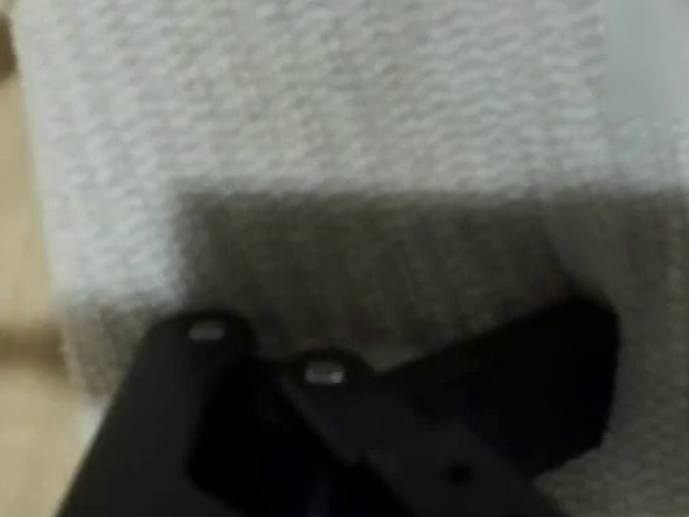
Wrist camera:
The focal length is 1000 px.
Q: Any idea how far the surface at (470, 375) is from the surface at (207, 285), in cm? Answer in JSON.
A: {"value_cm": 4.2}
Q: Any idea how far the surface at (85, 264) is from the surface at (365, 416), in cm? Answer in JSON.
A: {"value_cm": 5.3}
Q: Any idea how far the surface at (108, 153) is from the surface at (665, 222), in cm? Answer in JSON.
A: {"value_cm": 7.7}
